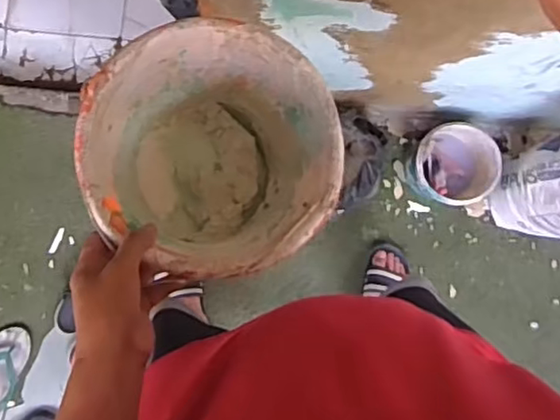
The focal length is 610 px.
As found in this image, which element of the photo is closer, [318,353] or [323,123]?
[318,353]

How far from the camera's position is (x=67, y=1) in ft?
4.885

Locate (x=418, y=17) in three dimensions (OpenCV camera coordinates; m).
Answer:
(0.178, -0.254, 0.815)

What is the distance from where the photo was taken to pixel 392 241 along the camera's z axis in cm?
147.9

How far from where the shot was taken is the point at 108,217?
21.14 inches

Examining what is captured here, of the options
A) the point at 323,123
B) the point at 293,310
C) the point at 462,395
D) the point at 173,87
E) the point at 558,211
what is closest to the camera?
the point at 462,395

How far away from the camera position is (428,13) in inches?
31.57

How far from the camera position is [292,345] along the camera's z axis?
0.466m

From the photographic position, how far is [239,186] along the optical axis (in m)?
0.680

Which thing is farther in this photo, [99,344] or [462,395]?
[99,344]

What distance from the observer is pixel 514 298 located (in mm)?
1511

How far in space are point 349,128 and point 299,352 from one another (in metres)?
0.932

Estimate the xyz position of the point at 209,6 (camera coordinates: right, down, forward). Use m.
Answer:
(-0.096, -0.274, 0.801)

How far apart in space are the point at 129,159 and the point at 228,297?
30.97 inches

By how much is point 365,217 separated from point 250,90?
844mm

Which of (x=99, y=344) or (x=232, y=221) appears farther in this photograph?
(x=232, y=221)

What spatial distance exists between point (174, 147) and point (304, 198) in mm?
183

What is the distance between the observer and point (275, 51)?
23.41 inches

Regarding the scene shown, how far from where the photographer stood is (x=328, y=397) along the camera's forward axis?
1.297ft

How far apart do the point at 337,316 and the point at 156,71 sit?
30.1cm

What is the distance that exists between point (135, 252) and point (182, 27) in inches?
8.78

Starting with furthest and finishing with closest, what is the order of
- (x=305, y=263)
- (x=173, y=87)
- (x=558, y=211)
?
(x=305, y=263), (x=558, y=211), (x=173, y=87)

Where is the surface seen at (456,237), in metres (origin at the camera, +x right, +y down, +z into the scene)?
(0.395, 0.058, 1.477)
